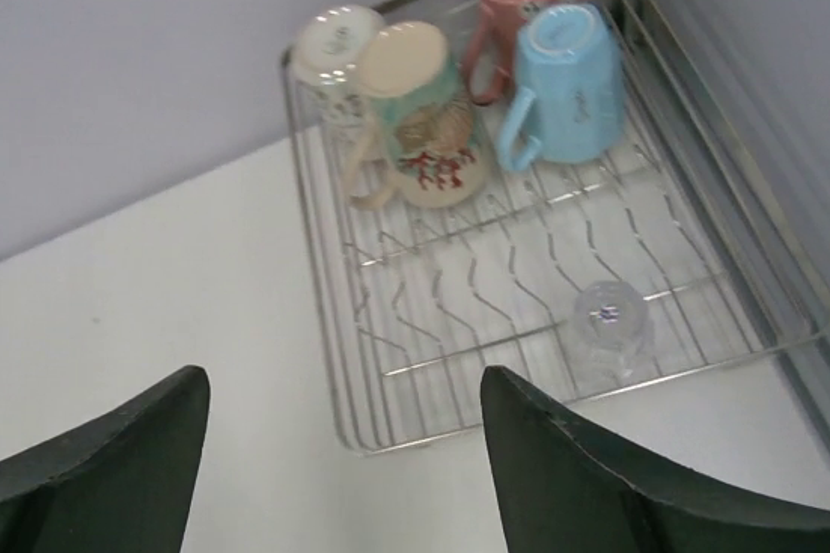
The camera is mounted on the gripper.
Prompt: Which direction in the camera image, right or left, would you advise sending the gripper so it ends up nearer the light blue mug?
A. right B. left
Response: A

Prompt: With respect to the light blue mug, does a leftward slide of the gripper in the camera image move it toward it or away from it?
A. away from it B. toward it
Response: A

